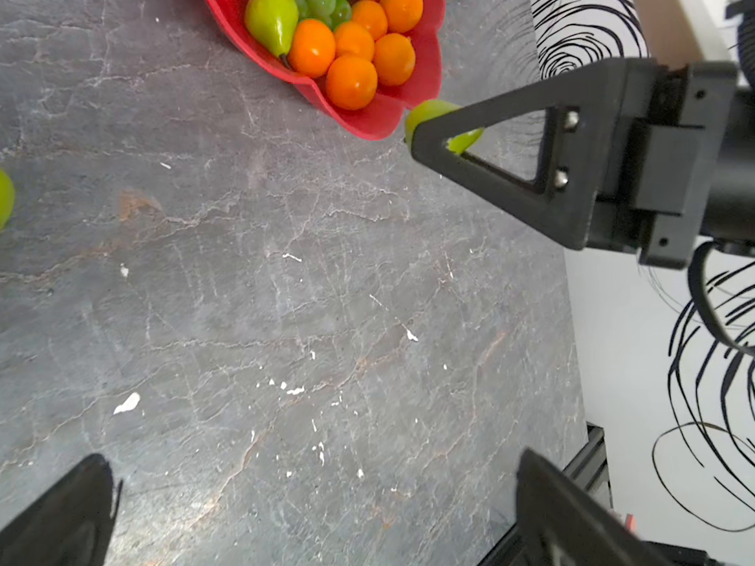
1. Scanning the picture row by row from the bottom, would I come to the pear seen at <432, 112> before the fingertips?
no
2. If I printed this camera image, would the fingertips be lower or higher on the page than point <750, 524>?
higher
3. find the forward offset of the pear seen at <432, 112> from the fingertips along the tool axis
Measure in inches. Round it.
6 inches
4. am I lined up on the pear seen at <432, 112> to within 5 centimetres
no
